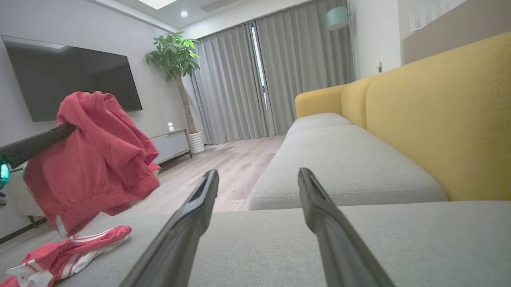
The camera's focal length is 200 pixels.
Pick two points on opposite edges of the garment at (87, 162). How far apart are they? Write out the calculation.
Physical span ~ 14.6 cm
Endpoints: (57, 115), (120, 212)
Span in the image = sqrt((120 - 57)**2 + (212 - 115)**2) = 116 px
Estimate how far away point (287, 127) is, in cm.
363.1
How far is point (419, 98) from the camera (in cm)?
64.7
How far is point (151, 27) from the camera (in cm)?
302.7
